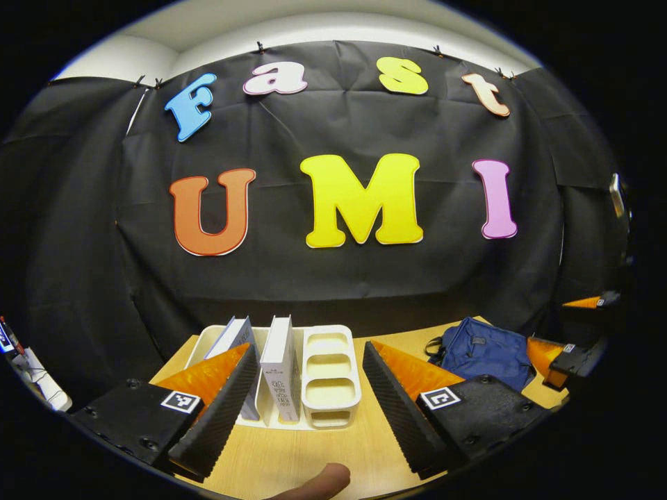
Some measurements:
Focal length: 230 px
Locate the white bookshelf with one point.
column 325, row 378

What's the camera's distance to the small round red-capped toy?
Small round red-capped toy not visible.

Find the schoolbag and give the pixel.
column 485, row 351

